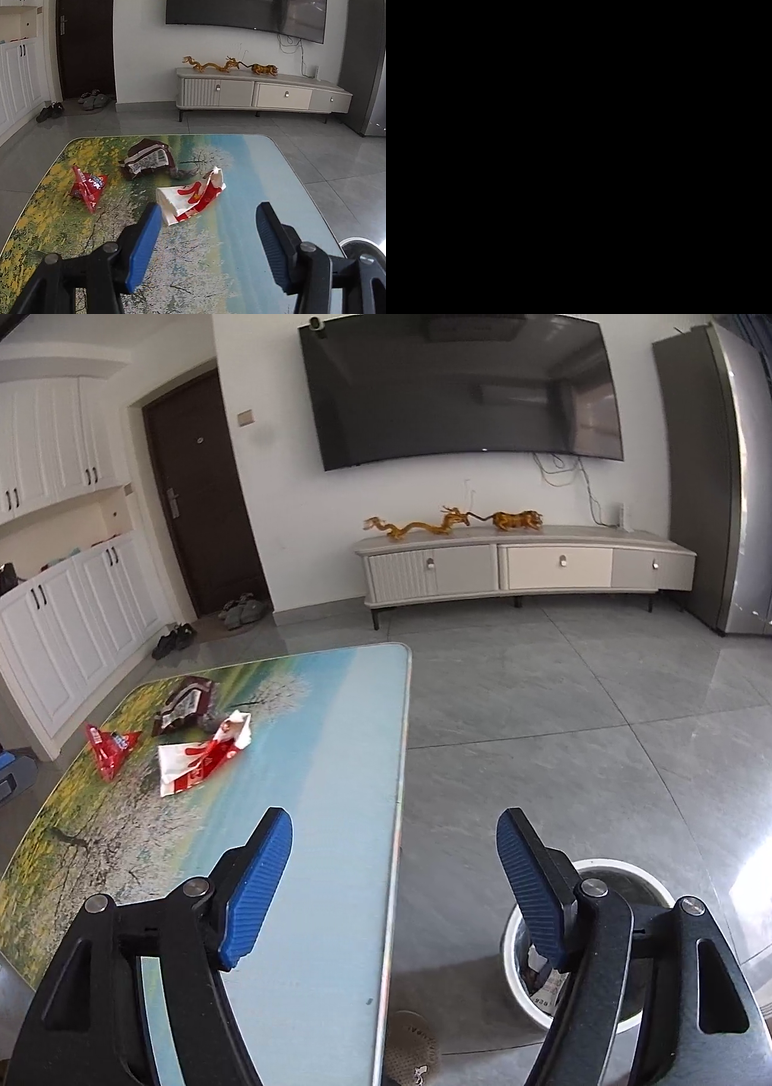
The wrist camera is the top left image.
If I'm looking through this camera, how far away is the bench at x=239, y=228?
The bench at x=239, y=228 is at a depth of 30.9 centimeters.
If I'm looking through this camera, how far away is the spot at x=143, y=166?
The spot at x=143, y=166 is at a depth of 40.8 centimeters.
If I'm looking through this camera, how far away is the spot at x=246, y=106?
The spot at x=246, y=106 is at a depth of 169.2 centimeters.
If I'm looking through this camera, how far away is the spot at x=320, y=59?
The spot at x=320, y=59 is at a depth of 173.4 centimeters.
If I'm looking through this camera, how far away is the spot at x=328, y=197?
The spot at x=328, y=197 is at a depth of 95.8 centimeters.
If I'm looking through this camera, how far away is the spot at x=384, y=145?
The spot at x=384, y=145 is at a depth of 149.9 centimeters.
